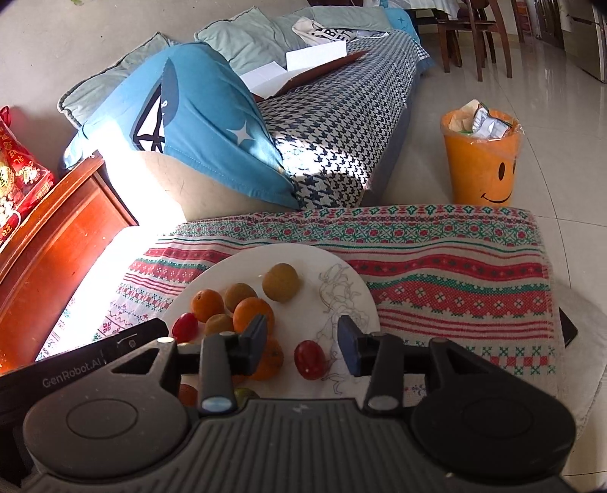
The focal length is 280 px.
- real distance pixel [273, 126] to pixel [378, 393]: 390 mm.
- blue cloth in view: True.
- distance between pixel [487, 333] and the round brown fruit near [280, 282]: 156 mm.
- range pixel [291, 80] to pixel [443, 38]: 1679 mm.
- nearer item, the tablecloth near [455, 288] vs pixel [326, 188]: The tablecloth near [455, 288].
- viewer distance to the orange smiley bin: 473 mm.
